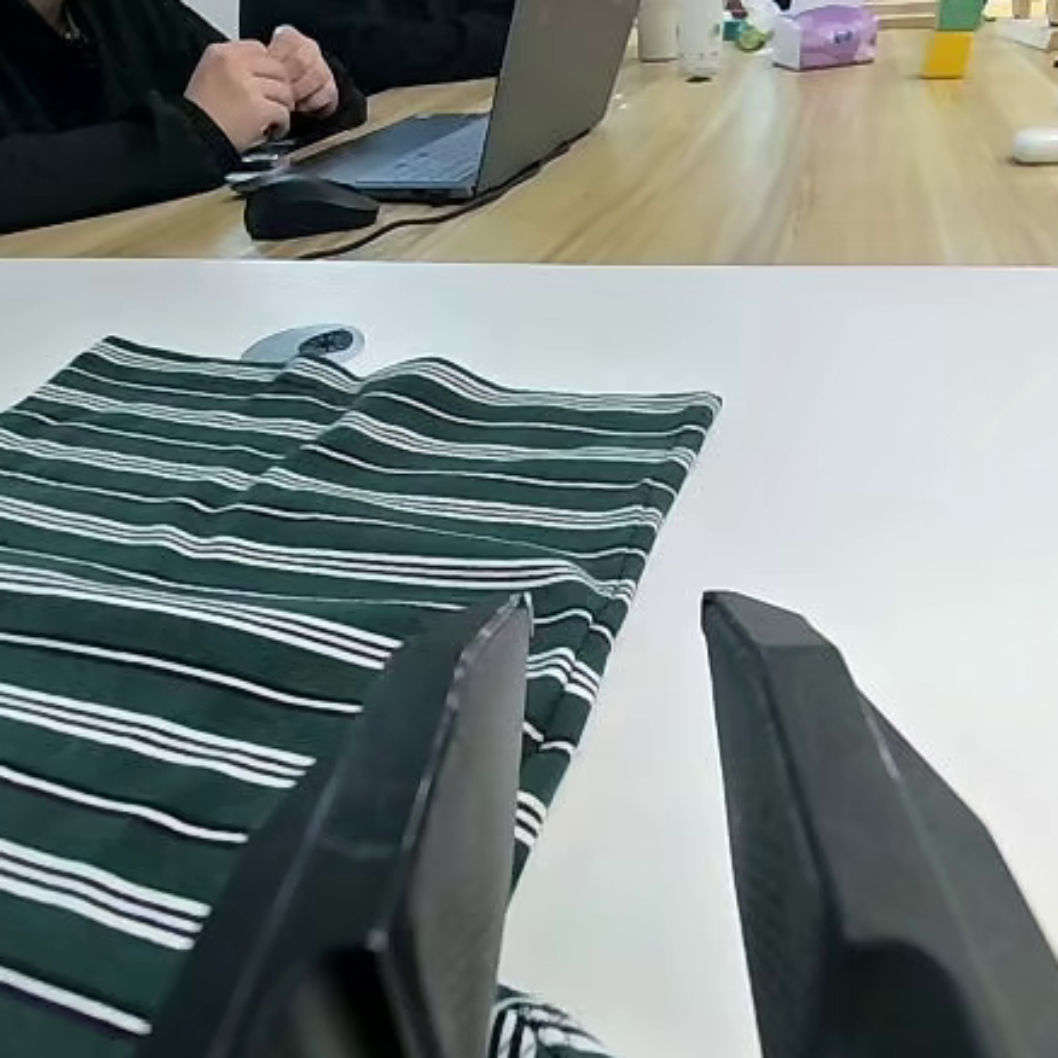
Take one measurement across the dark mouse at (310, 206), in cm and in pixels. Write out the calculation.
True size ≈ 10.0 cm
Opposite edges: (247, 206), (378, 206)
Apparent size = 378 − 247 = 131 px
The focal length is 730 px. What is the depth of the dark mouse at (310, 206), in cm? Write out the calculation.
Depth = focal length × true size ÷ apparent size = 730 × 10.0 ÷ 131 = 55.7 cm
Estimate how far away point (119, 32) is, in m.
0.819
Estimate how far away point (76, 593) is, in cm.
22.9
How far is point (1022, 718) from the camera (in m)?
0.177
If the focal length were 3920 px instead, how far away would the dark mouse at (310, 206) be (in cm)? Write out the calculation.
Depth = focal length × true size ÷ apparent size = 3920 × 10.0 ÷ 131 = 299.2 cm
